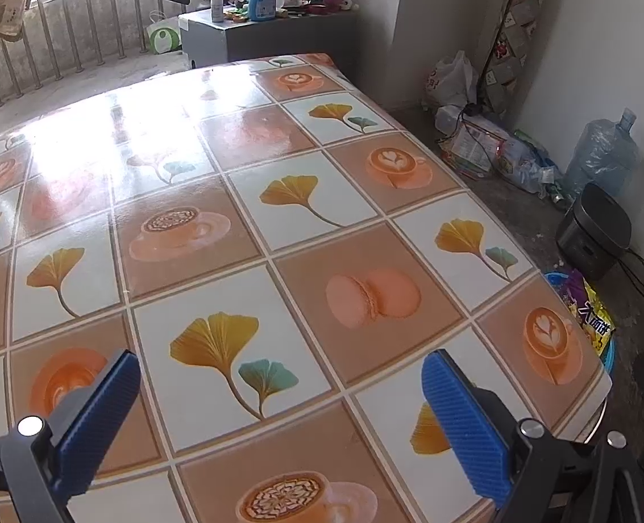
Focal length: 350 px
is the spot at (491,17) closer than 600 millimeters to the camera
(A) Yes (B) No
B
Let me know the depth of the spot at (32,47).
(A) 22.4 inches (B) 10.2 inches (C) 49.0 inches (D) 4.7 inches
C
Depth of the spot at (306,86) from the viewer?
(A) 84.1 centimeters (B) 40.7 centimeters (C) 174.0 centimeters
B
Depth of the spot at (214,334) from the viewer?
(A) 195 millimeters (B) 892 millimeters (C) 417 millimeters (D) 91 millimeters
A
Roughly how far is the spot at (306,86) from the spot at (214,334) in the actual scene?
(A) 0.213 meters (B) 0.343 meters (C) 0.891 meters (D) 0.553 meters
B
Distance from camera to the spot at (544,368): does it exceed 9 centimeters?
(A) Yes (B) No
A
